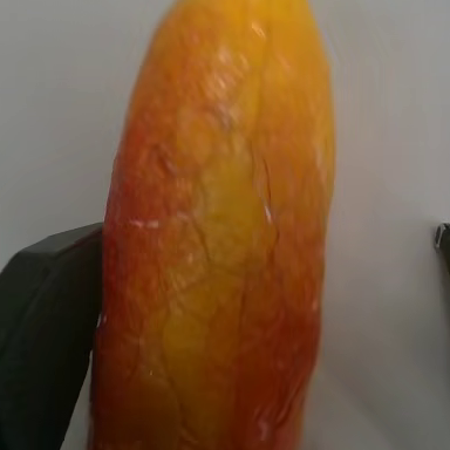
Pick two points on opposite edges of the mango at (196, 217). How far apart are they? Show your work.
True size ≈ 3.7 cm
Edge pixels: (107, 209), (325, 229)
Size in pixels = sqrt((325 - 107)^2 + (229 - 209)^2) = 219 px
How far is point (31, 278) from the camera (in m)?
0.07
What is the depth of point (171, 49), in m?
0.07
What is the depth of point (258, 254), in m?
0.07
